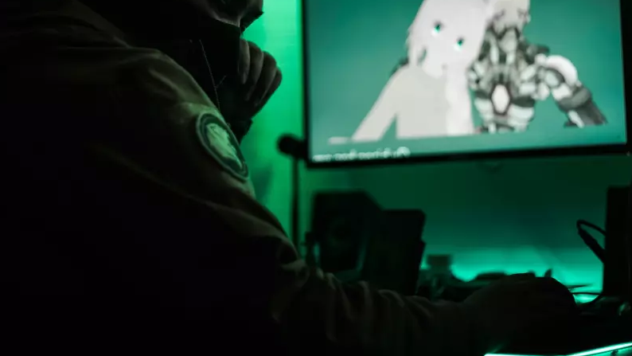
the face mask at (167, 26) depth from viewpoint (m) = 1.49
